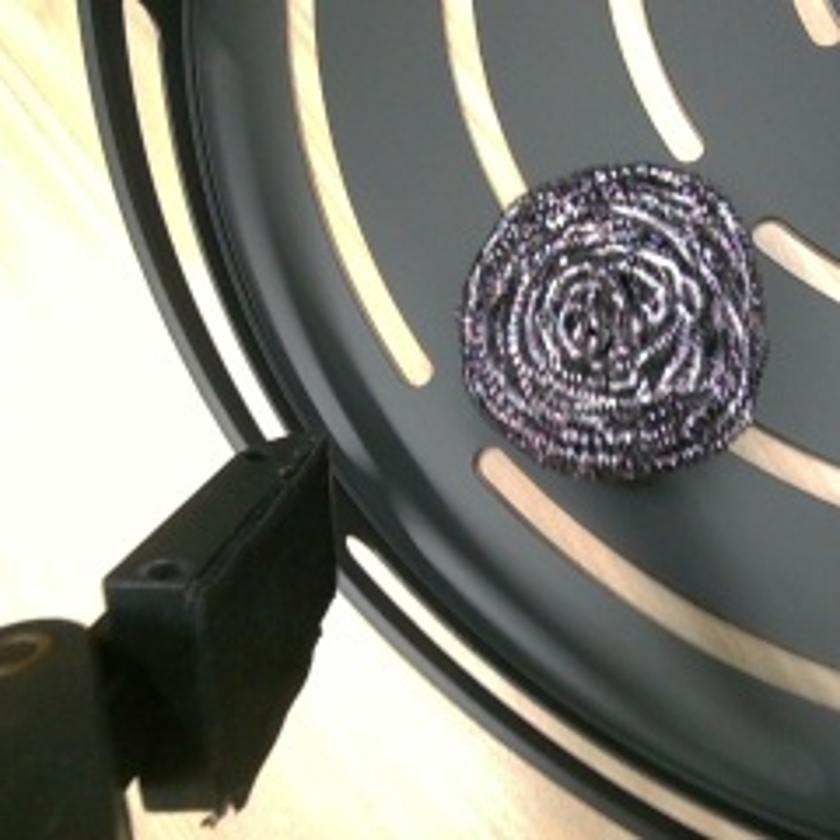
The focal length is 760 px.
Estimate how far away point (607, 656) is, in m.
0.168
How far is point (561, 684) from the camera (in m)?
0.168
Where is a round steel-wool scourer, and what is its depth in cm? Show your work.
Pixel: (614, 306)
Edge pixels: (600, 170), (623, 477)
Size in pixels = √((623 - 600)² + (477 - 170)²) = 308 px
Real size ≈ 5.6 cm
Depth = focal length × real size / size in pixels = 760 × 5.6 / 308 = 13.8 cm
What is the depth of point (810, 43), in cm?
17.4
